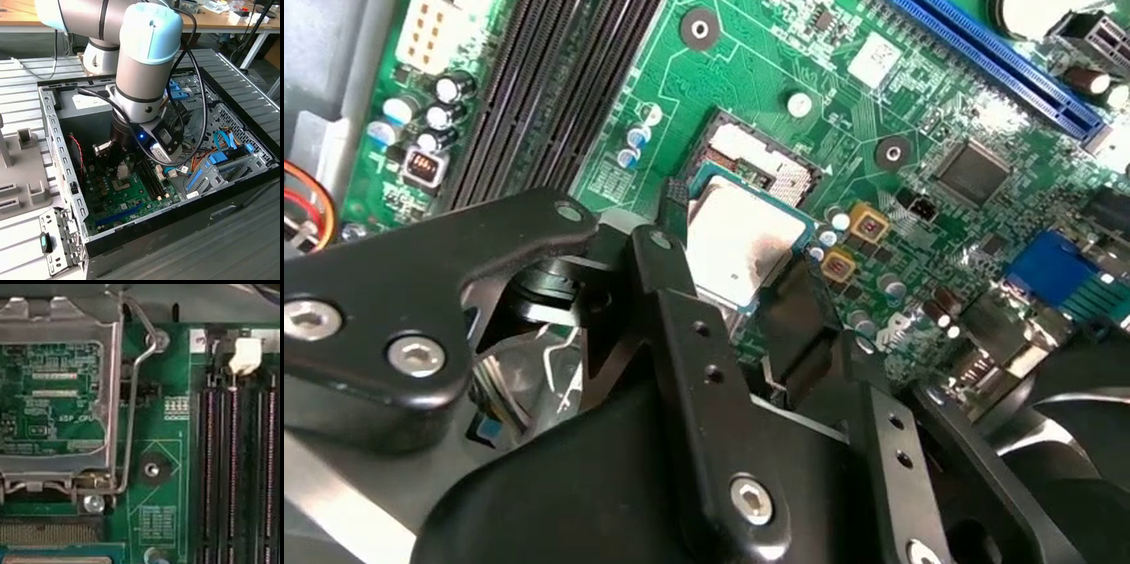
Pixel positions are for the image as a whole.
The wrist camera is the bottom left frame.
Along the viewing direction, how far away is the surface at [102, 486]? (Unit: centimeters) 18.7 centimeters
Along the viewing direction, how far away is the surface at [147, 445]? (Unit: centimeters) 19.4 centimeters
Along the viewing direction, how far away is the surface at [238, 400]? (Unit: centimeters) 19.3 centimeters
Along the viewing direction, how far away is the surface at [30, 296]? (Unit: centimeters) 17.5 centimeters
Along the viewing direction, how far away is the surface at [279, 563]? (Unit: centimeters) 20.4 centimeters
Along the viewing direction, how far away is the surface at [112, 436]? (Unit: centimeters) 17.5 centimeters
Guess how far the surface at [67, 540] is from the lens. (Unit: centimeters) 18.9 centimeters
